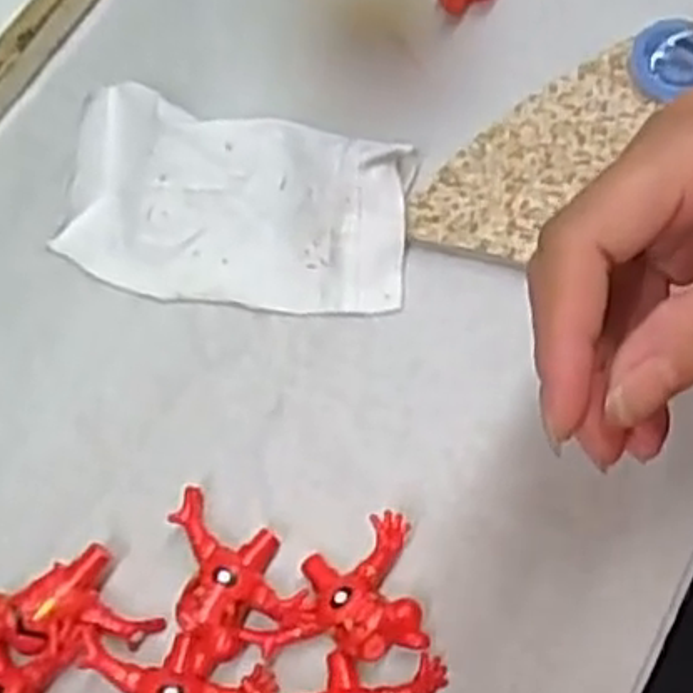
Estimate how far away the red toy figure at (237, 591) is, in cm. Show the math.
Edge pixels: (198, 486), (198, 673)
Real size ≈ 4.9 cm
Size in the image = 673 - 486 = 187 px
Focal length ≈ 1080 px
Depth = focal length * real size / size in the image = 1080 * 4.9 / 187 = 28.3 cm
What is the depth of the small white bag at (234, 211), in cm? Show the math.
Edge pixels: (72, 179), (405, 255)
Real size ≈ 10.1 cm
Size in the image = sqrt((405 - 72)^2 + (255 - 179)^2) = 342 px
Depth = focal length * real size / size in the image = 1080 * 10.1 / 342 = 31.9 cm
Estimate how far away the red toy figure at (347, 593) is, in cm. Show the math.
Edge pixels: (258, 639), (429, 639)
Real size ≈ 4.5 cm
Size in the image = 429 - 258 = 171 px
Depth = focal length * real size / size in the image = 1080 * 4.5 / 171 = 28.4 cm
